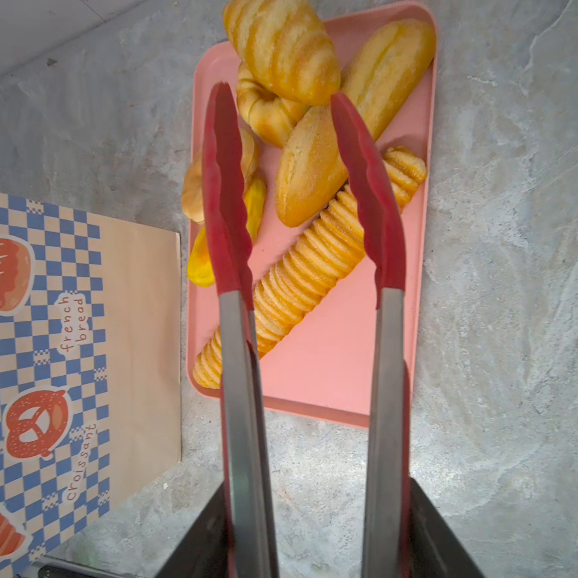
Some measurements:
From the end effector fingertips to the golden croissant @ [277, 34] it is 30 cm.
Distance from the claw tips to the pink tray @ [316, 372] is estimated at 26 cm.
The fingertips would come level with the long baguette @ [325, 254] after a forward move of 24 cm.
